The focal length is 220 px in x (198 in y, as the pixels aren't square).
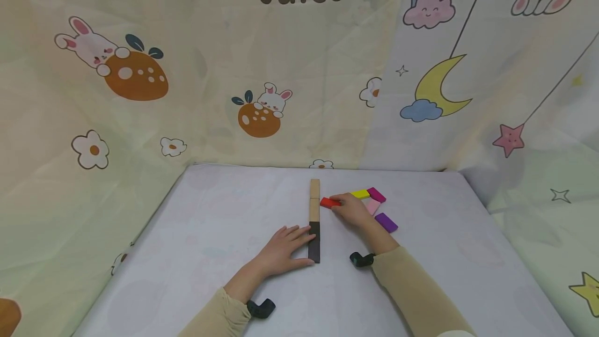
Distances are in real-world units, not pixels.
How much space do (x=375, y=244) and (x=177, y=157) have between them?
69.2 centimetres

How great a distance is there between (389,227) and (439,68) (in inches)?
17.99

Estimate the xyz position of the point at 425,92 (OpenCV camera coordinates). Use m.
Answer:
(0.331, -0.219, 0.566)

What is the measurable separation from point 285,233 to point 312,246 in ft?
0.262

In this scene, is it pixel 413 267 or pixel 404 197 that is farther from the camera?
pixel 404 197

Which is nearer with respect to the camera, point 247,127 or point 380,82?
point 380,82

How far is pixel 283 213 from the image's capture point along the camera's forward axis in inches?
25.77

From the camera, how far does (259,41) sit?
1.603 feet

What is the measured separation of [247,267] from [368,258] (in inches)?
10.93

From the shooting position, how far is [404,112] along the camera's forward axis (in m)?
0.616

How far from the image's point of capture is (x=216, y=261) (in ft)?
1.822

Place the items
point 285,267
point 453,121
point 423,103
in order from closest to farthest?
1. point 285,267
2. point 423,103
3. point 453,121

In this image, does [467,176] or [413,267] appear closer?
[413,267]

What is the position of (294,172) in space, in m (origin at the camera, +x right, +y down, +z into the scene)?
(-0.014, 0.016, 0.790)

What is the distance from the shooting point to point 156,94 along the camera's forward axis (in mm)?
564

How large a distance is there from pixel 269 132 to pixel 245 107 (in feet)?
0.355

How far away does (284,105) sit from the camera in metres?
0.602

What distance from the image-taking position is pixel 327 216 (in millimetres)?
636

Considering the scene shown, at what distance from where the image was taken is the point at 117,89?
51.2 cm

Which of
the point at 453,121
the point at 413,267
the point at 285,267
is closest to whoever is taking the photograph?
the point at 413,267

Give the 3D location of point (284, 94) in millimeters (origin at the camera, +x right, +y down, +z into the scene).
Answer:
(-35, -213, 571)

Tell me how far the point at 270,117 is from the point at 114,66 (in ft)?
1.212

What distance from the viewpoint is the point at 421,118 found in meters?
0.622
